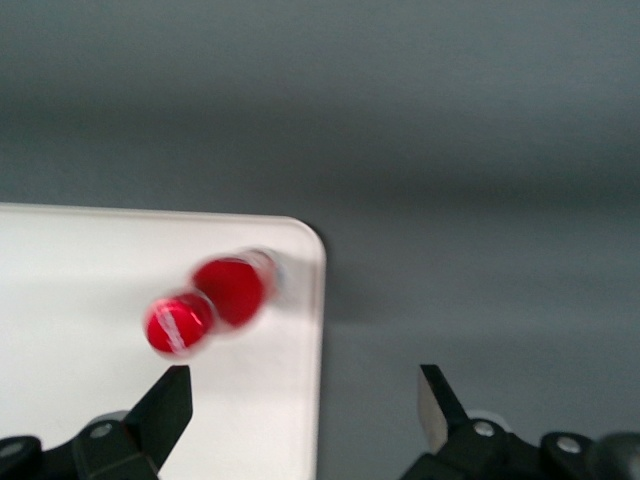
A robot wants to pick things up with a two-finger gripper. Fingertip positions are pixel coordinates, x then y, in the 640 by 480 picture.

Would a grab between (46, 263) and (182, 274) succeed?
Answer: No

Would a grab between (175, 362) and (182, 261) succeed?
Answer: Yes

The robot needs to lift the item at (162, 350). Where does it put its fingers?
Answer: [[190, 265], [235, 344]]

